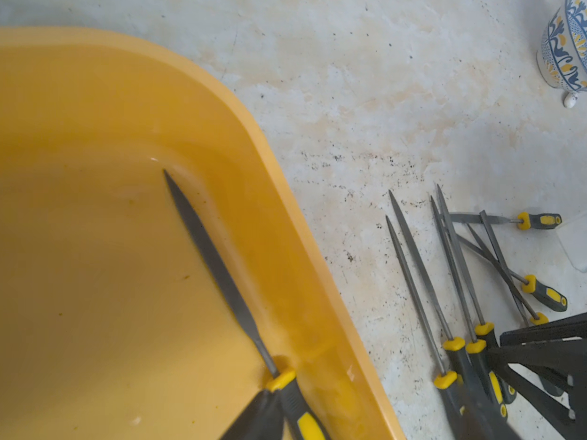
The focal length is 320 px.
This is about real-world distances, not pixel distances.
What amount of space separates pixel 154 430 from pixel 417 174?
0.737 feet

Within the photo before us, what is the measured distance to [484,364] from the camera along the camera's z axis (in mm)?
218

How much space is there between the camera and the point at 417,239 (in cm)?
23.6

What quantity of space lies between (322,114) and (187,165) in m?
0.099

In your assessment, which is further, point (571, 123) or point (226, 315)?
point (571, 123)

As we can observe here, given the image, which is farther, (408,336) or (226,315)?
(408,336)

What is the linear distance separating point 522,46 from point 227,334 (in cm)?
47.3

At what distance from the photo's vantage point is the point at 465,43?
314mm

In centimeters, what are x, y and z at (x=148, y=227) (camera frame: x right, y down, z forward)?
(-6.7, 0.3, 16.9)

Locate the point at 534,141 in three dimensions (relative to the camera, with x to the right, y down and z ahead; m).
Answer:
(0.293, -0.090, 0.334)

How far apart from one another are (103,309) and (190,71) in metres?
0.103

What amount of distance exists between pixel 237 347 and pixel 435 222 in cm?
17.5

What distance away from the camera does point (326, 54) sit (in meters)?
0.237

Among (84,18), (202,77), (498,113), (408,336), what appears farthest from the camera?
(498,113)

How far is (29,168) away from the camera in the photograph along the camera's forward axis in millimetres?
155

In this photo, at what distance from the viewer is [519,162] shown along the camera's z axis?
0.314 m

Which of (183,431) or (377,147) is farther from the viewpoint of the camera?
(377,147)

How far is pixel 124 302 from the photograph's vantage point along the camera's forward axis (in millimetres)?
160

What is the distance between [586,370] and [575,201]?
303mm

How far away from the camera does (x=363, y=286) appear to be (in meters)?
0.210

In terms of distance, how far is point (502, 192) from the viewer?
291 mm

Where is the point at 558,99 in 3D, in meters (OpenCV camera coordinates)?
(0.373, -0.161, 0.379)

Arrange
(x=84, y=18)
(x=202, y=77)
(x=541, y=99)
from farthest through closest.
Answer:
(x=541, y=99) → (x=84, y=18) → (x=202, y=77)
